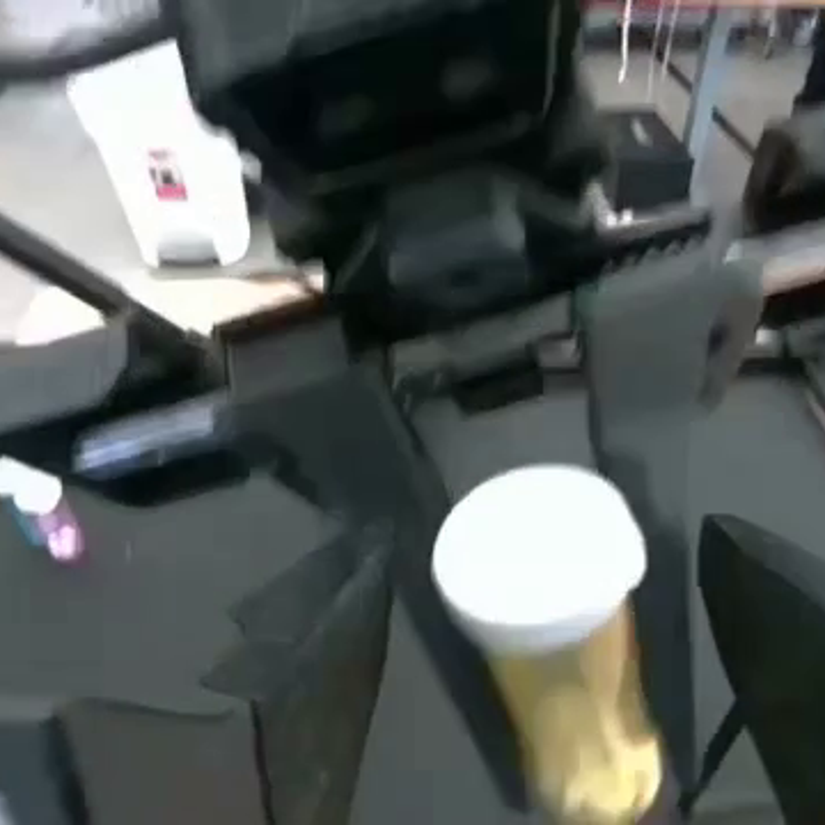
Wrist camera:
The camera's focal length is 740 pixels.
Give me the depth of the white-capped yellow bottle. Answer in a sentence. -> Measured from the camera, the white-capped yellow bottle is 0.101 m away.
